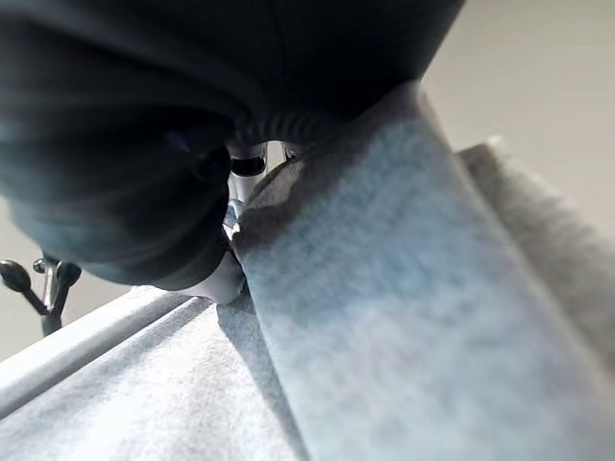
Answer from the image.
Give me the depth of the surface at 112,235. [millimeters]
It's about 61 millimeters away.
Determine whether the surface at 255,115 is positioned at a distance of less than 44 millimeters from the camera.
no
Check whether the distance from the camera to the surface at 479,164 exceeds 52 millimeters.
yes
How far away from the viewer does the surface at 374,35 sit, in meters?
It's about 0.054 meters away.
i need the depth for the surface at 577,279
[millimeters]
Around 65 millimeters.
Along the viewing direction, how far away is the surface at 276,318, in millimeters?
It's roughly 93 millimeters from the lens.
